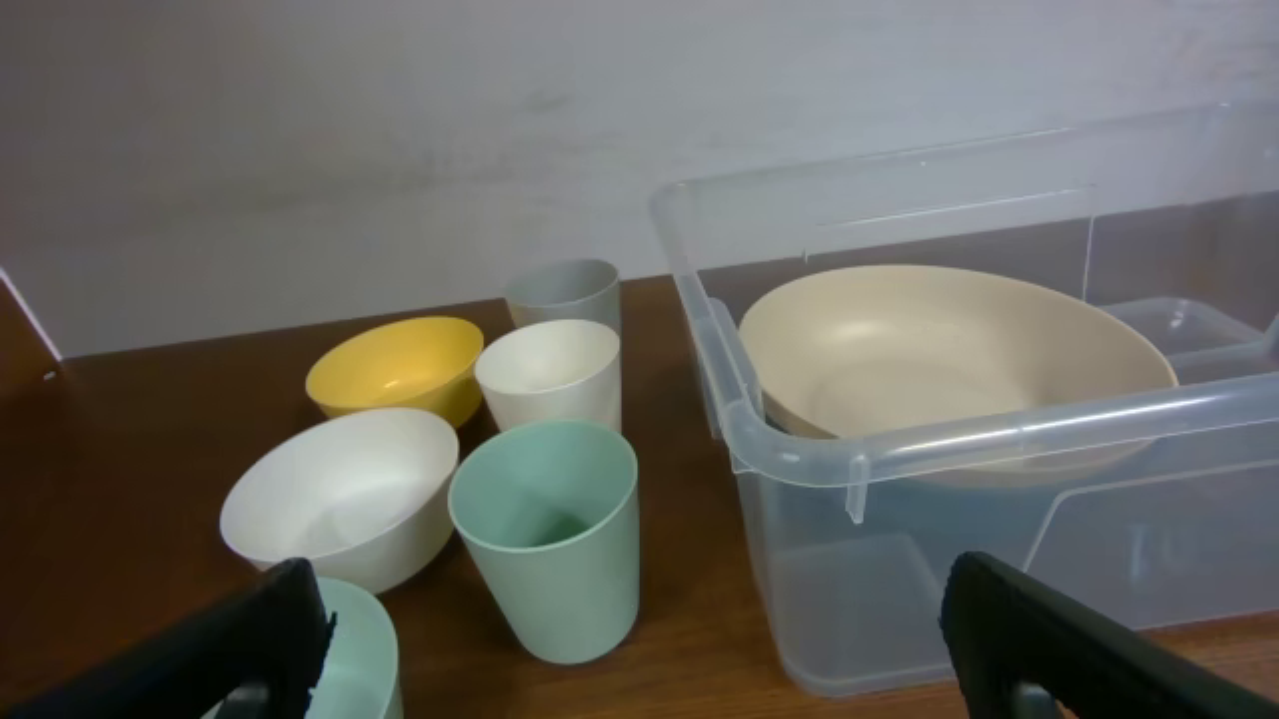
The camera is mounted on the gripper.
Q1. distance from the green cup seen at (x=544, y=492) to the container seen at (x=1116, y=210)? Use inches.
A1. From the green cup seen at (x=544, y=492) to the container seen at (x=1116, y=210) it is 16.1 in.

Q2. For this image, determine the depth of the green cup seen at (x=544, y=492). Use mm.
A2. In camera coordinates, the green cup seen at (x=544, y=492) has a depth of 295 mm.

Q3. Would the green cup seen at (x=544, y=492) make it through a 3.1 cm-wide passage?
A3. No.

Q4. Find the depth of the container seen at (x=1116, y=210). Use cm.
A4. Relative to the camera, the container seen at (x=1116, y=210) sits at a depth of 42.1 cm.

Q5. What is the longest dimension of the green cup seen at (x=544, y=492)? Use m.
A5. The physical length of the green cup seen at (x=544, y=492) comes to roughly 0.097 m.

